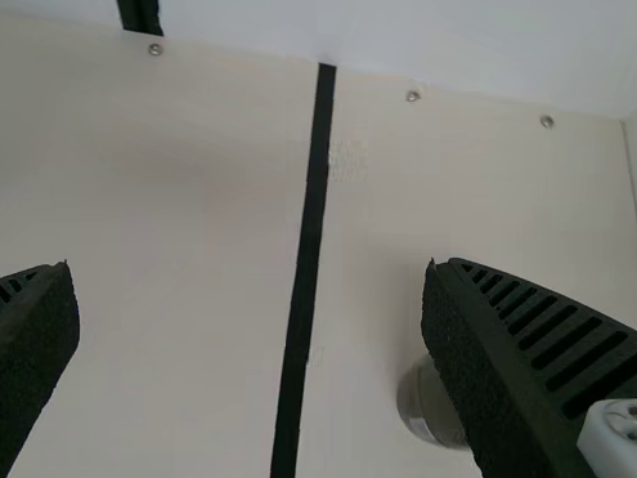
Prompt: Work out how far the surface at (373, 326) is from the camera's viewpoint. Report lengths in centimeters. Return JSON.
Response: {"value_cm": 41.2}

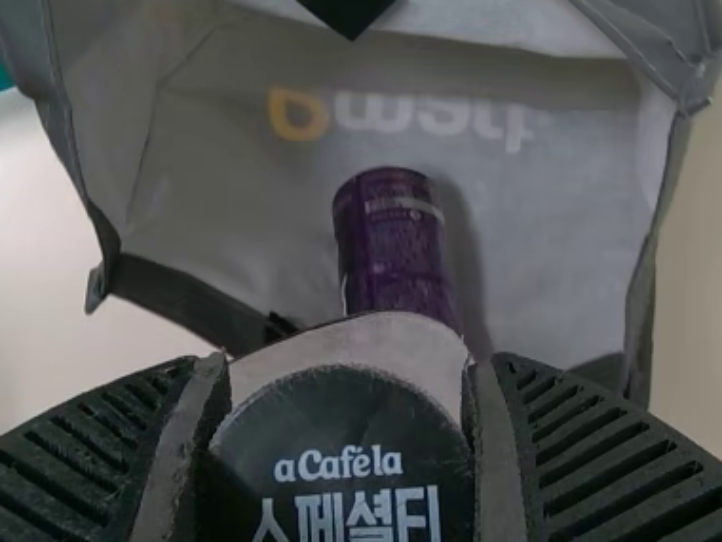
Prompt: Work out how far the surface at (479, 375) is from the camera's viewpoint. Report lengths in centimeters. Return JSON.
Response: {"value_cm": 10.9}

